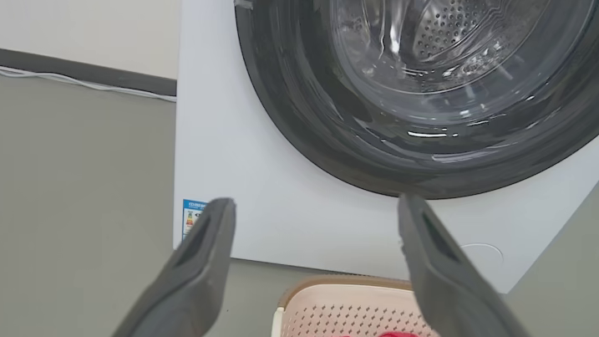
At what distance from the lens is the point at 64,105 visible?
3.073ft

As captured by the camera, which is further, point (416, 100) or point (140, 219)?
point (140, 219)

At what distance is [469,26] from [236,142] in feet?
1.065

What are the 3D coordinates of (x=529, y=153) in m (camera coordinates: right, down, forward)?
(0.296, -0.019, 0.510)

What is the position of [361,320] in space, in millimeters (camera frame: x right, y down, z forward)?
(86, 211, 571)

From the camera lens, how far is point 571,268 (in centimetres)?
80.7

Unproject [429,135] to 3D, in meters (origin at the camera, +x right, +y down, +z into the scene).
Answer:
(0.168, -0.042, 0.519)

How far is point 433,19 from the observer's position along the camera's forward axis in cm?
47.0

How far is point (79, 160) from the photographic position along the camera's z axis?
83.2cm

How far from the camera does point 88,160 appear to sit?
83.6cm

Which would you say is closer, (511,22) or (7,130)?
(511,22)

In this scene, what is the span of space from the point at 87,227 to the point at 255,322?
1.086ft

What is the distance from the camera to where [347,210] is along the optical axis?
1.982ft

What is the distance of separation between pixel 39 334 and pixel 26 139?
1.515ft

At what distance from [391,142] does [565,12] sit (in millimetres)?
250

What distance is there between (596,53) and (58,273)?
788 mm

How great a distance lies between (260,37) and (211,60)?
0.069m

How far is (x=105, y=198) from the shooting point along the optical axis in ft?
2.512

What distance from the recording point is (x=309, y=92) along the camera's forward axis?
47.5 cm

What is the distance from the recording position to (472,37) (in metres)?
0.480
